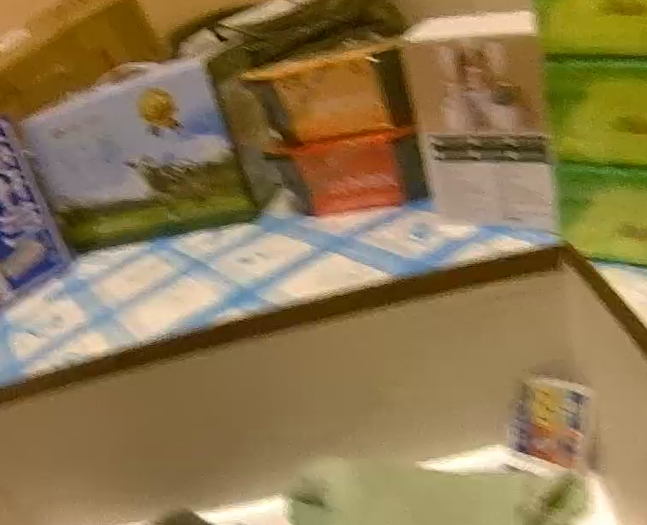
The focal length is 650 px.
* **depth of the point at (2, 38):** 49 inches
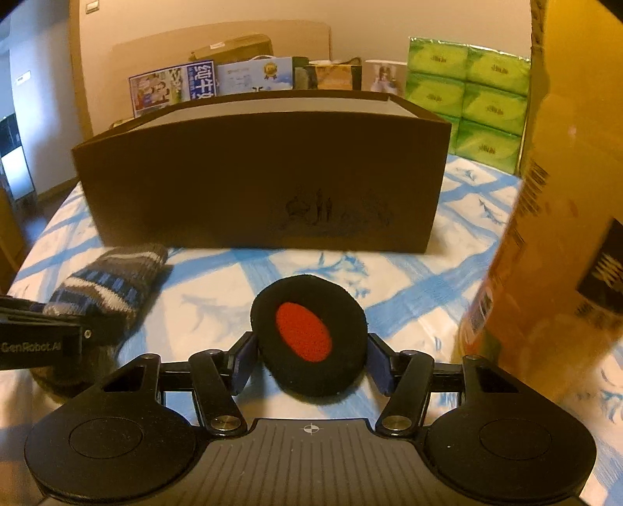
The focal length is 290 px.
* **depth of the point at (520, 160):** 17 inches
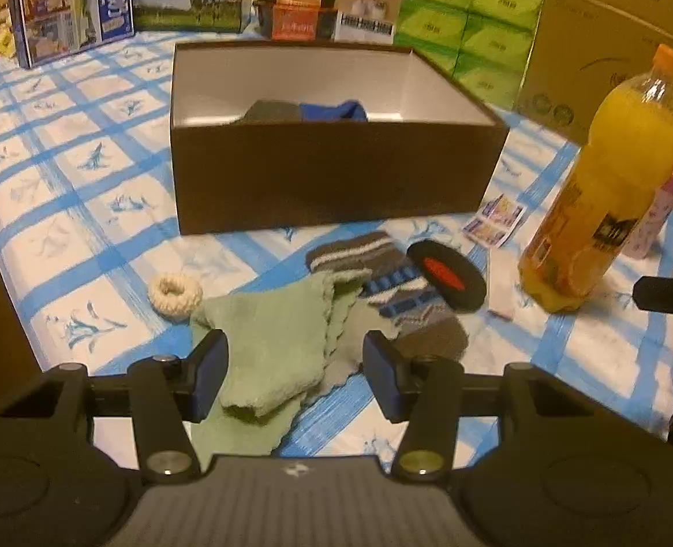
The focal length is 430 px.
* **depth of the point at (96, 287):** 13 inches
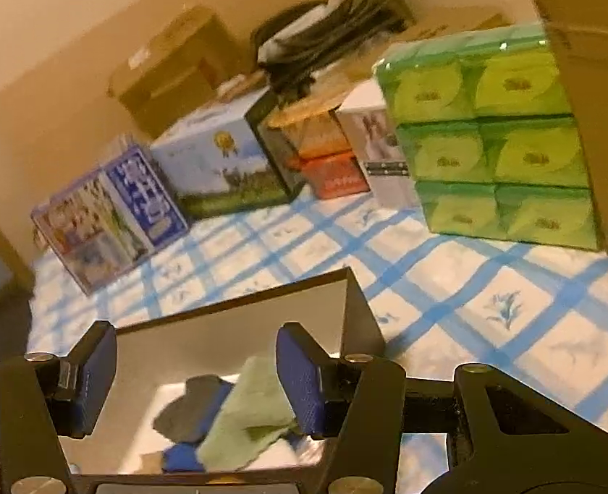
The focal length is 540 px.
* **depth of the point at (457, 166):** 26 inches
